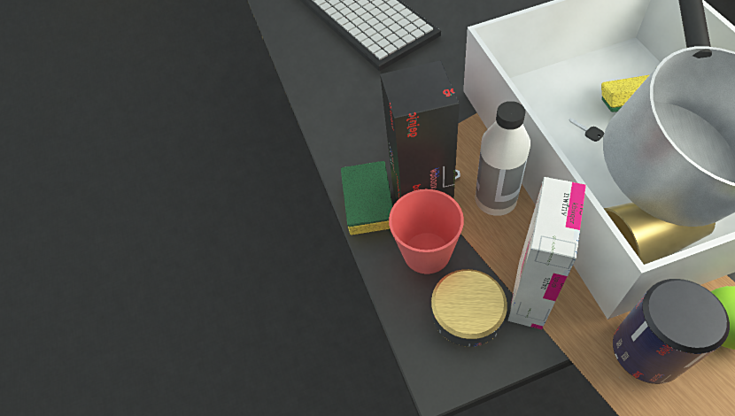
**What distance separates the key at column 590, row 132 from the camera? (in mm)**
749

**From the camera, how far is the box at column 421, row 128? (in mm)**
550

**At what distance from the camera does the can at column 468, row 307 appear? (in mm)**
598

